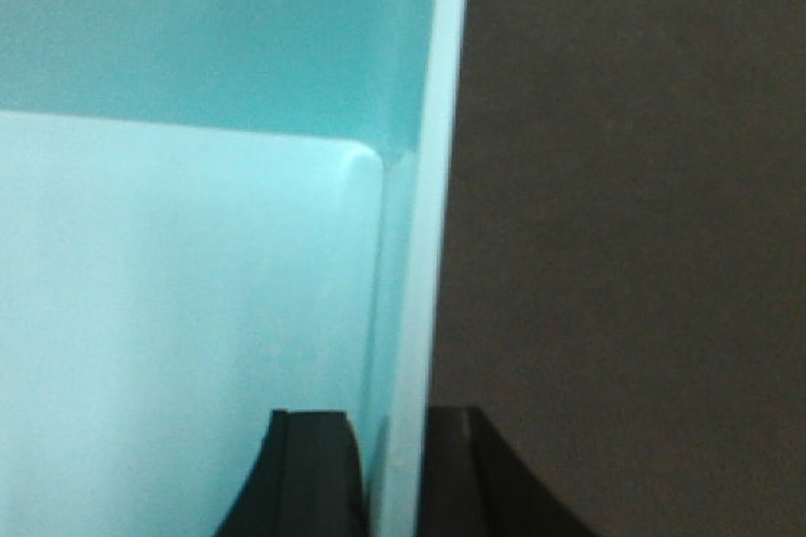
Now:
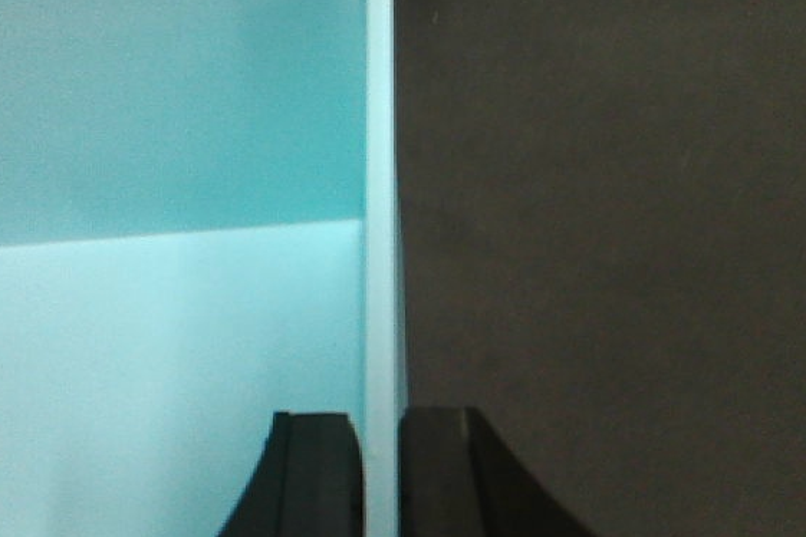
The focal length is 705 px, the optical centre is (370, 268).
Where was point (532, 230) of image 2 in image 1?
[467, 178]
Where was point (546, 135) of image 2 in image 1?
[486, 91]
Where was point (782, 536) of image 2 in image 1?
[677, 455]
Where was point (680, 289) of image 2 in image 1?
[600, 235]
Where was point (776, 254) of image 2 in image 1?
[691, 206]
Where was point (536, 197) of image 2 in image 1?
[473, 148]
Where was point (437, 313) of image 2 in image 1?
hidden
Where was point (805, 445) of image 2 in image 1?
[704, 376]
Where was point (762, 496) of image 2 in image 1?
[661, 420]
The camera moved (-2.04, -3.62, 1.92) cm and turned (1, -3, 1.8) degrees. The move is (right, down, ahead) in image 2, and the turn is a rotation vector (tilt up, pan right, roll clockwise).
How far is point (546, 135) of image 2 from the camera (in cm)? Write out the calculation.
In image 1: (486, 91)
Lens distortion: small
With the camera's turn undone = (486, 91) rotated by (-1, 3, -1.8) degrees = (518, 98)
Shift in y = 98 - 135 = -37 px
Pixels from centre = 98 - 268 = -170 px
Depth = (focal length · move down - pixels from centre · move ahead) / shift = (705 · (-3.62) - (-170) · 1.92) / (-37) = (-2552.1 - (-326.4)) / (-37) = -2225.7 / (-37) = 60.2 cm
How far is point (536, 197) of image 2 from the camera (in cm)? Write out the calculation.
In image 1: (473, 148)
Lens distortion: small
With the camera's turn undone = (473, 148) rotated by (-1, 3, -1.8) degrees = (507, 156)
Shift in y = 156 - 197 = -41 px
Pixels from centre = 156 - 268 = -112 px
Depth = (focal length · move down - pixels from centre · move ahead) / shift = (705 · (-3.62) - (-112) · 1.92) / (-41) = (-2552.1 - (-215.04)) / (-41) = -2337.06 / (-41) = 57.0 cm
